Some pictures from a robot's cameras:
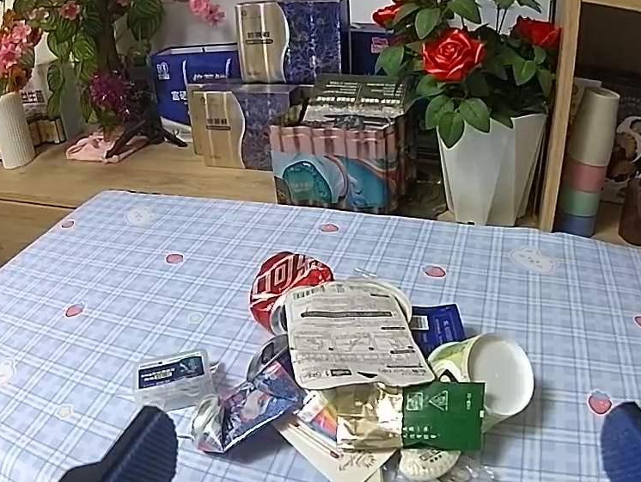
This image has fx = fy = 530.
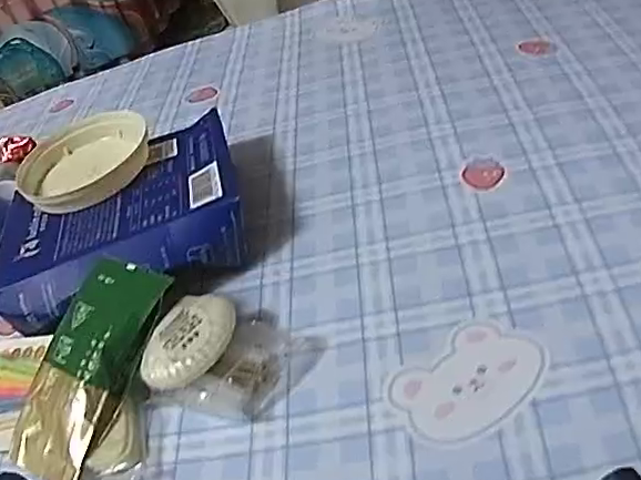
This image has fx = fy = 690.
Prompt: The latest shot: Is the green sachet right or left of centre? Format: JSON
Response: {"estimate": "left"}

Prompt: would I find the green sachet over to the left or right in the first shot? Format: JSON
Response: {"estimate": "right"}

